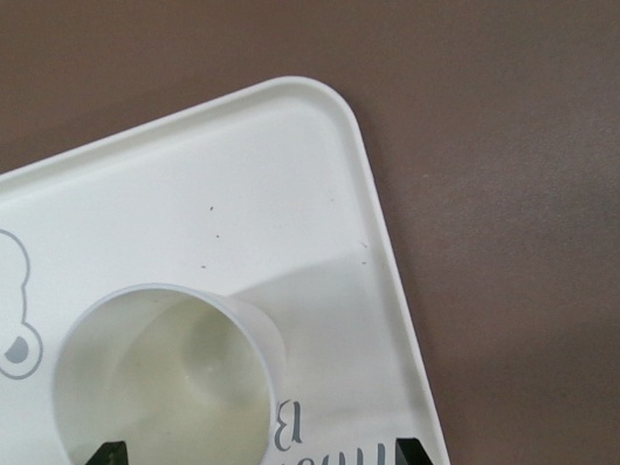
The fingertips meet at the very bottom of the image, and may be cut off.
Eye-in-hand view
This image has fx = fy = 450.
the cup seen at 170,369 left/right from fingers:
Left 0.046 m
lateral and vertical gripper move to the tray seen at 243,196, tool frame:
Left 0.012 m, up 0.095 m
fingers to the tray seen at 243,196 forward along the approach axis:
0.070 m
